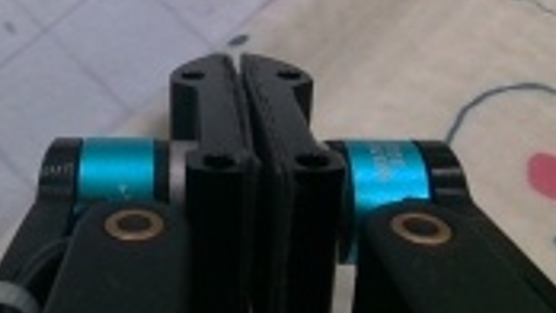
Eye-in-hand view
Operator: The spot at x=317, y=84 to the spot at x=397, y=199, how far, in inches? A rough figure will do. Just the number.
Robot: 2
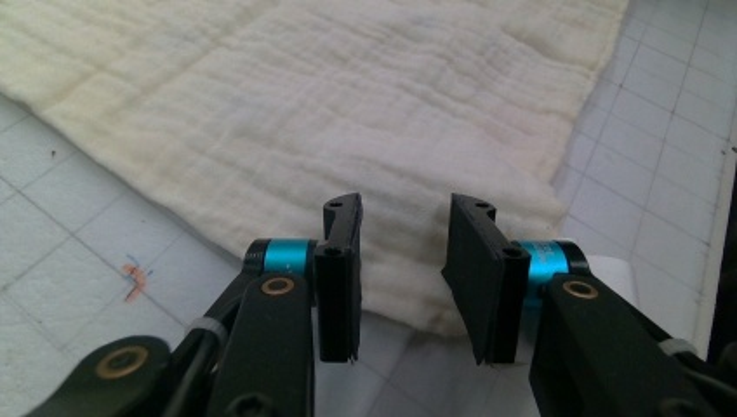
Operator: The spot at x=103, y=82 to the spot at x=223, y=141, how far, in inches? A rough figure will do. Just the number.
Robot: 2
